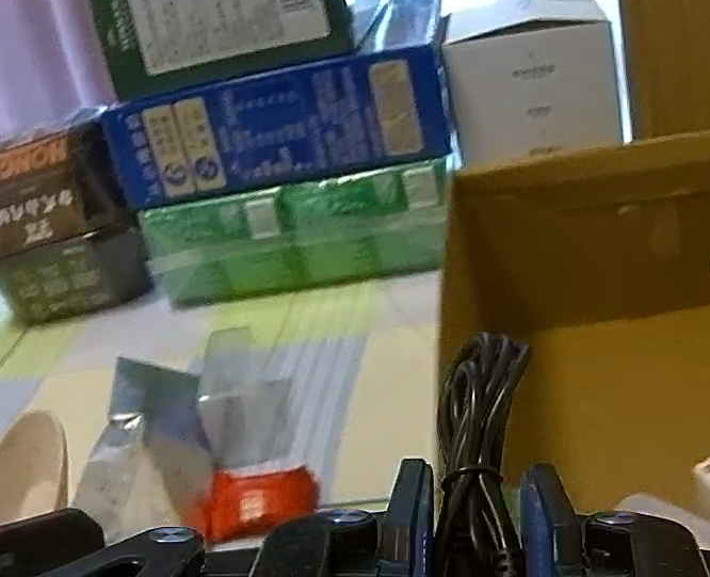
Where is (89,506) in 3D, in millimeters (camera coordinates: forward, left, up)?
(411, 149, -117)

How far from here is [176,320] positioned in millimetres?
672

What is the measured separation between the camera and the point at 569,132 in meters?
0.58

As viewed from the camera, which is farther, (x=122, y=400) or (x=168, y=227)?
(x=168, y=227)

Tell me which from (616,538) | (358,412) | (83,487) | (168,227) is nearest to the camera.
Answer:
(616,538)

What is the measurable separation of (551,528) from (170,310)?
0.62 m

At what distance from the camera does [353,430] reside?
1.619ft

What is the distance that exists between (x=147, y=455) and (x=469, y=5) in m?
0.45

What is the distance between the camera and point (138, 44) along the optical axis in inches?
22.73

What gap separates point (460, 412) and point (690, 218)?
15.12 inches

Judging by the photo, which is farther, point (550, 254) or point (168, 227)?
point (168, 227)

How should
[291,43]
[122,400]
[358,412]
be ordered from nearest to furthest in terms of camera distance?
[122,400], [358,412], [291,43]

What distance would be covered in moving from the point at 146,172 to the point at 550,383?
361 millimetres

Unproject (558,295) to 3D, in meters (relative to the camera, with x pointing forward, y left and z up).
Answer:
(0.513, -0.133, -0.005)

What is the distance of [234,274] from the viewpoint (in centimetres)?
65.7

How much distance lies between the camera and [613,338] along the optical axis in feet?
1.65

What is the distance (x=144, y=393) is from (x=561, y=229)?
280 millimetres

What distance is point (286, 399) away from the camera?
0.54 meters

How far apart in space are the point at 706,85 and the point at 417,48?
352 mm

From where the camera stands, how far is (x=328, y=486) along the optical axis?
1.497ft

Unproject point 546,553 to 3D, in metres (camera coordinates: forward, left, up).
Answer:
(0.095, -0.024, -0.034)

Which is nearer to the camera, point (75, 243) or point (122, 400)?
point (122, 400)

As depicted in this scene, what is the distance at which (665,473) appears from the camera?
1.284ft
